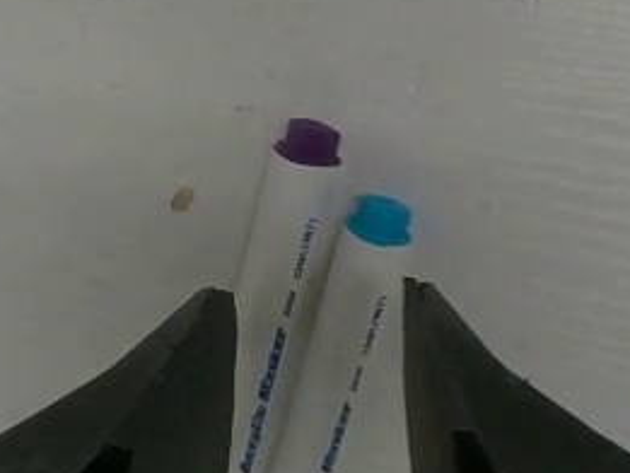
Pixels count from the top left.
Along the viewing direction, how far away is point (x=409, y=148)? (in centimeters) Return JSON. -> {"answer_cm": 17.9}
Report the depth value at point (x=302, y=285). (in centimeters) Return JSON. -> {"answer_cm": 18.7}
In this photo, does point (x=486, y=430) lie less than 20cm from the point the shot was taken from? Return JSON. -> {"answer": true}
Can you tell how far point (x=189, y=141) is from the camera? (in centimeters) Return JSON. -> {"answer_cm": 18.9}
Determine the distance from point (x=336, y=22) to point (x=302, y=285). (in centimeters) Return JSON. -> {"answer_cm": 5.1}
